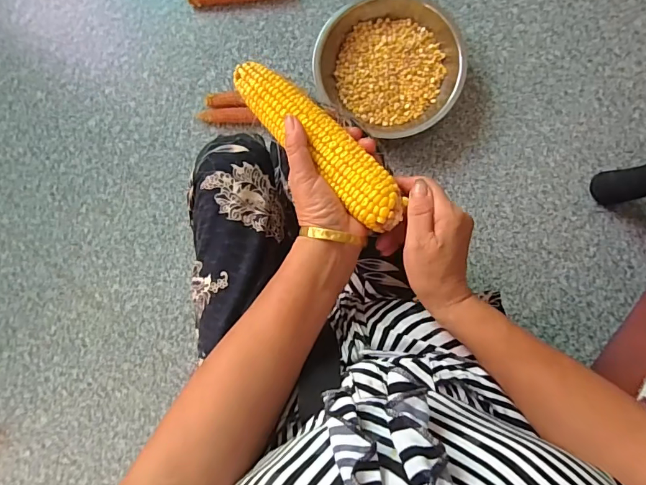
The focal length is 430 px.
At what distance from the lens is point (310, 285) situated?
0.35 metres

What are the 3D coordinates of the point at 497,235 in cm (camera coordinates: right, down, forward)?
(34.4, -1.8, 84.3)

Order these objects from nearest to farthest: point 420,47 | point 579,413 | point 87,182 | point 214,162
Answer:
1. point 579,413
2. point 214,162
3. point 420,47
4. point 87,182

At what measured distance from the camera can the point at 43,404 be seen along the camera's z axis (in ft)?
2.98

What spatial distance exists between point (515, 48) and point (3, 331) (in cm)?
120.2

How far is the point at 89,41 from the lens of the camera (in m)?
0.91

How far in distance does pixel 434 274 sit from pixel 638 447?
173 mm

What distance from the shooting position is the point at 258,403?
12.27 inches

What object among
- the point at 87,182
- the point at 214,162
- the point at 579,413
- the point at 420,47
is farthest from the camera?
the point at 87,182

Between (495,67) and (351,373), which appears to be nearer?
(351,373)

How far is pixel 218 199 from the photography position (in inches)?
17.36

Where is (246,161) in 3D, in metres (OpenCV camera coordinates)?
(-0.081, -0.089, 0.449)

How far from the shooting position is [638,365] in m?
0.61

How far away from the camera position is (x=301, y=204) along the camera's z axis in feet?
1.17

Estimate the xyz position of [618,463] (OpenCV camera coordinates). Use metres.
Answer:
(0.200, 0.147, 0.302)

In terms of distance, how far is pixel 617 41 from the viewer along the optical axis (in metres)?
0.82

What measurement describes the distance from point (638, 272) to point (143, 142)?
102.6 centimetres

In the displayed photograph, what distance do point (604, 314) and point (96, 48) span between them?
3.874 ft

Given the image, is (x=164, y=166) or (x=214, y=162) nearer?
(x=214, y=162)

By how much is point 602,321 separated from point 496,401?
0.64m

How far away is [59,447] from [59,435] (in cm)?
2.5

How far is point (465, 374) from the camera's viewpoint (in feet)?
1.12

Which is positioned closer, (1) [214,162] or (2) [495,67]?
(1) [214,162]
